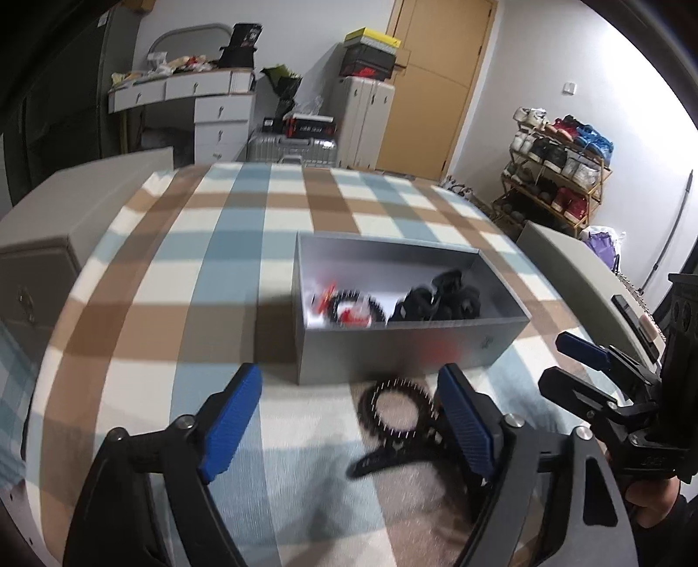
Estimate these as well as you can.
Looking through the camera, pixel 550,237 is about 0.45m away.
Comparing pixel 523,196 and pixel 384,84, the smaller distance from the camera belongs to pixel 384,84.
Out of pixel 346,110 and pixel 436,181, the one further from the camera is pixel 436,181.
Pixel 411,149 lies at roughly 2.05m from the camera.
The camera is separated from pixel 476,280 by 0.25m.
